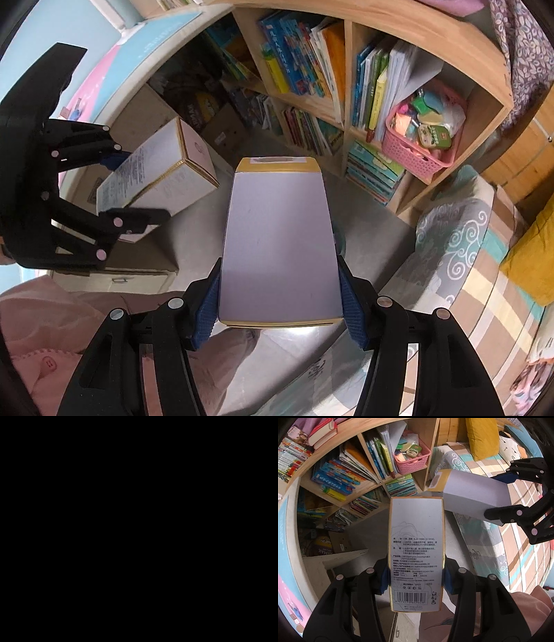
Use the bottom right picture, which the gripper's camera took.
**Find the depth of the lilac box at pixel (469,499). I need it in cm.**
11.0 cm

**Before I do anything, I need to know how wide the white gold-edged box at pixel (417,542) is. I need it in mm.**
47 mm

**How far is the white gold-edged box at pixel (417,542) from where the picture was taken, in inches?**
3.3 in

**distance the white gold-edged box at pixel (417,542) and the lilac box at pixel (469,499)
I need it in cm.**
8.0 cm

